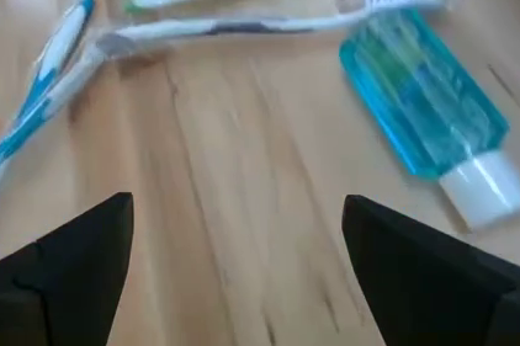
(1) In image coordinates where x increases rightward, what sign, negative or positive, does the horizontal displacement from the white toothbrush near (263, 24) to the blue toothbrush near (47, 74) have?
Solution: negative
(2) Say the blue toothbrush near (47, 74) is blown leftward. Does it drift toward the middle or the edge of the image?
Solution: the edge
